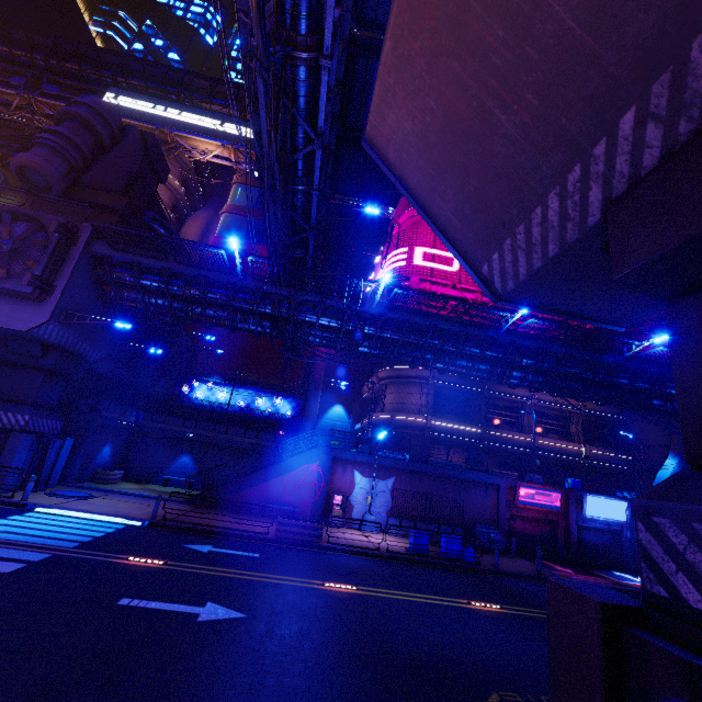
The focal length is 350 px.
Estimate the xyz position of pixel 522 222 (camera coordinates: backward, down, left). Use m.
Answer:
(-6.05, -2.22, -2.96)

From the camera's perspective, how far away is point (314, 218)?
52.8ft

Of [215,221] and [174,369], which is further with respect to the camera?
[215,221]

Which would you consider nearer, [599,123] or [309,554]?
[599,123]

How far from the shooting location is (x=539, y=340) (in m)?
20.8

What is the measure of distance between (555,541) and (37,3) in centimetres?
11090

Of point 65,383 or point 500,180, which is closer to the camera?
point 500,180

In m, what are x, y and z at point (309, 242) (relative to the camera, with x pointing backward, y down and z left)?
(-17.92, -5.52, 2.10)

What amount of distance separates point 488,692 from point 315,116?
52.3ft

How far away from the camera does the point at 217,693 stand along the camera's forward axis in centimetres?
562

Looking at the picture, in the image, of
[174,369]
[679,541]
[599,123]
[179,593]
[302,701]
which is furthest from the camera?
[174,369]

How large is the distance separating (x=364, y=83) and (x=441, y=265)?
21.6 m

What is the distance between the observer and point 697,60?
11.5 ft

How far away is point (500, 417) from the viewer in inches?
1302

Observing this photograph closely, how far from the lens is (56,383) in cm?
1952

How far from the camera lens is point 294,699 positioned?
19.0 ft

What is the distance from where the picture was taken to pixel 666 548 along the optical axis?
3.26m

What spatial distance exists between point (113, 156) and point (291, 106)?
879 inches

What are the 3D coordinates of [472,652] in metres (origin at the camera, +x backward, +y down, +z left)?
(-8.52, 7.30, -2.94)

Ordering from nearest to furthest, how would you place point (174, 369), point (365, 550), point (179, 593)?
point (179, 593), point (365, 550), point (174, 369)

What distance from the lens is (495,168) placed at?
5.93m

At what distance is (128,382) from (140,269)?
1057cm

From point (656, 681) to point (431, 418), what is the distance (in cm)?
2840
